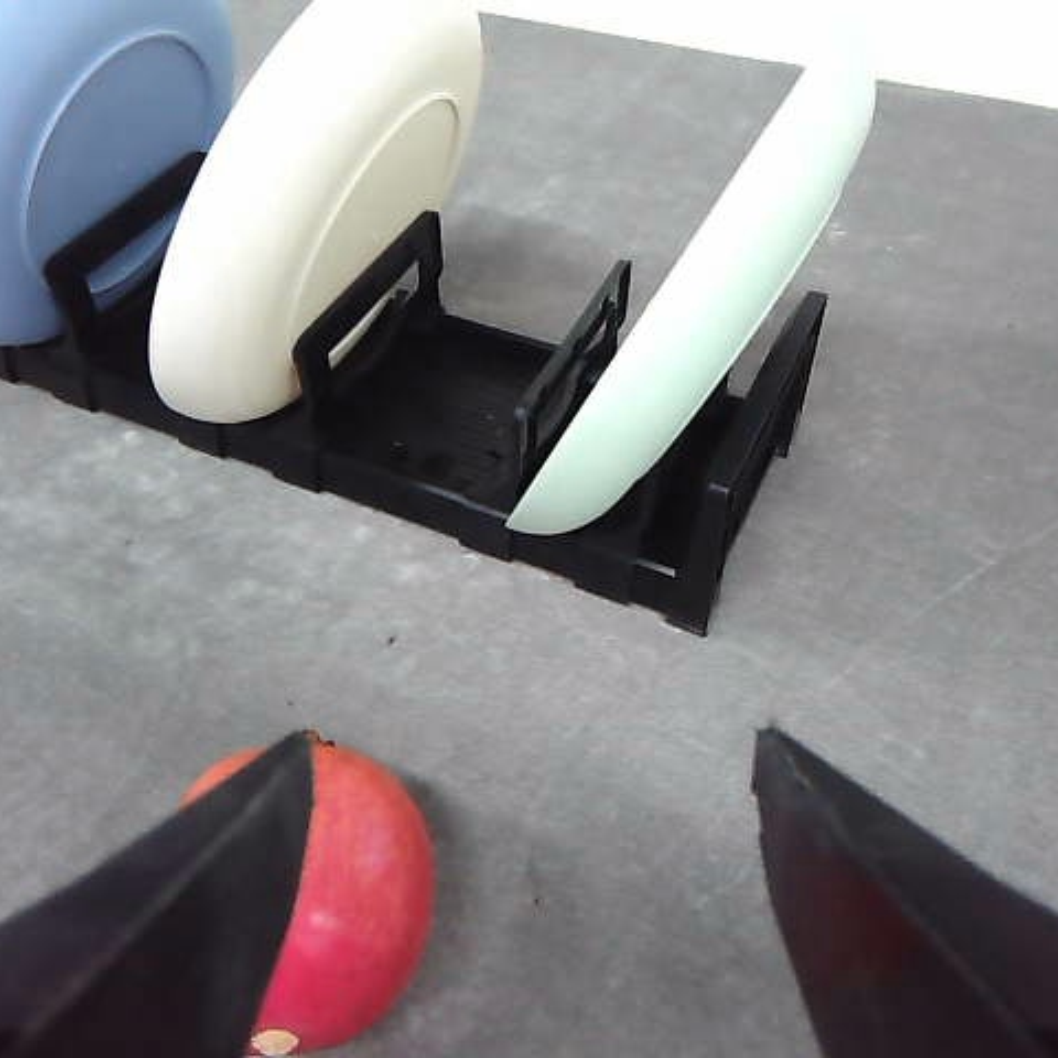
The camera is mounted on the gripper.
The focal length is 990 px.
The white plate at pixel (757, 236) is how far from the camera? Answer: I'd say 25.6 cm.
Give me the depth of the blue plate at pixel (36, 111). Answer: The depth is 35.7 cm.
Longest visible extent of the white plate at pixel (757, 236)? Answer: About 15.7 cm.
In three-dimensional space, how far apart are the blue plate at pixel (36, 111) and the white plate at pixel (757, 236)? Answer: They're about 26.5 cm apart.
